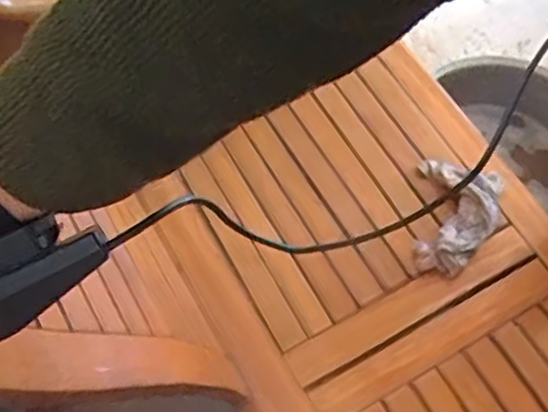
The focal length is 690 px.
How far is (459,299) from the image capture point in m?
0.946

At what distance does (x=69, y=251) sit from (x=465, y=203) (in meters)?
0.731

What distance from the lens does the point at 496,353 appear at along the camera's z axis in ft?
3.008

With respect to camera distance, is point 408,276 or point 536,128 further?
point 536,128

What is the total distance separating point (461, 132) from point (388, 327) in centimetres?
37.6

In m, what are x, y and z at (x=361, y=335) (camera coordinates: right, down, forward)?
(0.119, 0.175, 0.936)

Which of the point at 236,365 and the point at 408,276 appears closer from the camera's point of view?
the point at 236,365

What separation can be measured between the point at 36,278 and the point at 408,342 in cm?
68.1

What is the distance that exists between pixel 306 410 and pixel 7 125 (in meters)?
0.663

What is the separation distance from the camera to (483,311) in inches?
36.77

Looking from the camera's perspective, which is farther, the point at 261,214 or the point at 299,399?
the point at 261,214

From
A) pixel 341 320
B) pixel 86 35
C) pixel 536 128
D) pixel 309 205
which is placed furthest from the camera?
pixel 536 128

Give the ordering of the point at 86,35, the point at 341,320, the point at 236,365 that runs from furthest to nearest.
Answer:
the point at 341,320 > the point at 236,365 > the point at 86,35

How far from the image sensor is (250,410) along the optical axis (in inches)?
33.65

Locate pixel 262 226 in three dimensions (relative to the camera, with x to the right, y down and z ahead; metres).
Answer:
(-0.017, 0.030, 1.020)

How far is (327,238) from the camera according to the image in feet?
3.512

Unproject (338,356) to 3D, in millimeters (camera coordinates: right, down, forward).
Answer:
(87, 201, 927)

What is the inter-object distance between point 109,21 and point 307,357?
701 mm

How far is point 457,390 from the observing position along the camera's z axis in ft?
2.964

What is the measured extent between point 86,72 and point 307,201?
0.758 metres

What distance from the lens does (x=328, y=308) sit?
94.2 cm

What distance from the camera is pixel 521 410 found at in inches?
35.28

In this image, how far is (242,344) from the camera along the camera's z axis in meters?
0.863
